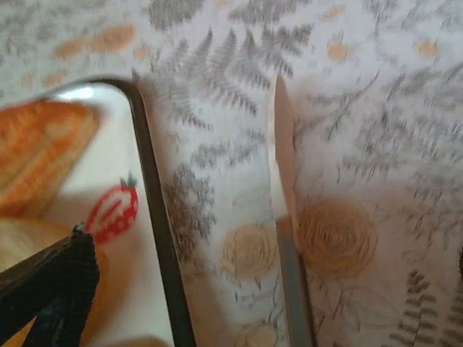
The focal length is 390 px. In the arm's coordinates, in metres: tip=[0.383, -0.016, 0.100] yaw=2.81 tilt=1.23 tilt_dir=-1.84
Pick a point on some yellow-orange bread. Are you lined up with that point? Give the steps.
Yellow-orange bread: at (14, 154)
Going straight down, the gripper lands at: (310, 329)
Offset right in the picture ~ -0.152 m
Offset up in the picture ~ 0.087 m
Picture right, in the arm's axes = (cos(yaw), sin(yaw)) = (cos(2.81), sin(2.81)) = (-0.946, 0.326)
Picture up, in the arm's axes = (-sin(yaw), cos(yaw)) = (-0.326, -0.946)
Move = offset right * picture right + offset up * picture up = -0.152 * (-0.946, 0.326) + 0.087 * (-0.326, -0.946) = (0.115, -0.132) m
New position = tip + move = (0.383, -0.016) + (0.115, -0.132) = (0.498, -0.148) m
Length of the move = sqrt(0.115**2 + (-0.132)**2) = 0.175 m
Lined up (within 0.02 m)? 0.175 >= 0.02, so no
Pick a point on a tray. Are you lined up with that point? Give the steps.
Tray: at (112, 191)
Going straight down, the gripper lands at: (310, 329)
Offset right in the picture ~ -0.107 m
Offset up in the picture ~ 0.077 m
Picture right, in the arm's axes = (cos(yaw), sin(yaw)) = (cos(2.81), sin(2.81)) = (-0.946, 0.326)
Picture up, in the arm's axes = (-sin(yaw), cos(yaw)) = (-0.326, -0.946)
Move = offset right * picture right + offset up * picture up = -0.107 * (-0.946, 0.326) + 0.077 * (-0.326, -0.946) = (0.076, -0.108) m
New position = tip + move = (0.383, -0.016) + (0.076, -0.108) = (0.459, -0.124) m
Length of the move = sqrt(0.076**2 + (-0.108)**2) = 0.132 m
Lined up (within 0.02 m)? 0.132 >= 0.02, so no
